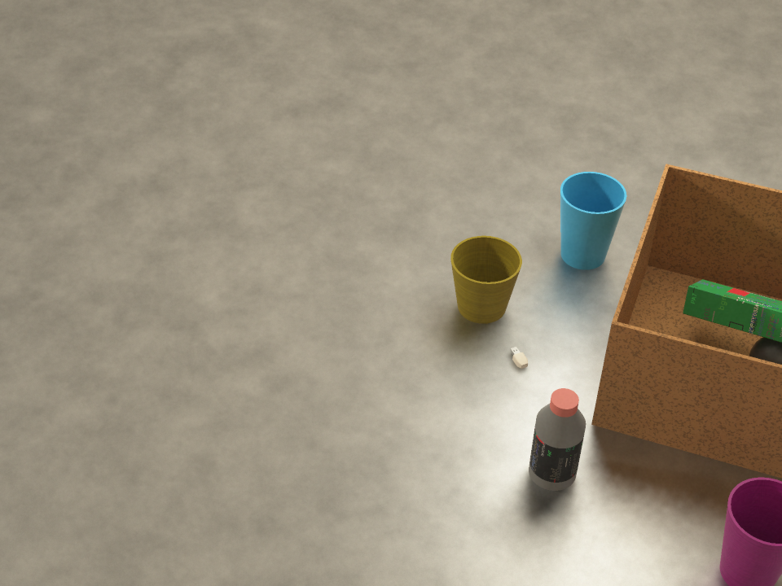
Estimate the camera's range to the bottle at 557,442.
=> 139cm or so.
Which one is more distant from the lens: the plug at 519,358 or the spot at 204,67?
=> the spot at 204,67
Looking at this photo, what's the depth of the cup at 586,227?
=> The camera is 165cm from the cup at 586,227.
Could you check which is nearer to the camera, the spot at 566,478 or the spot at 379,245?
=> The spot at 566,478 is in front.
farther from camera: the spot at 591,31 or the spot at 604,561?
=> The spot at 591,31 is deeper.
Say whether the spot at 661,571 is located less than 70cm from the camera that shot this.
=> No
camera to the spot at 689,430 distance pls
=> Close to 146cm.
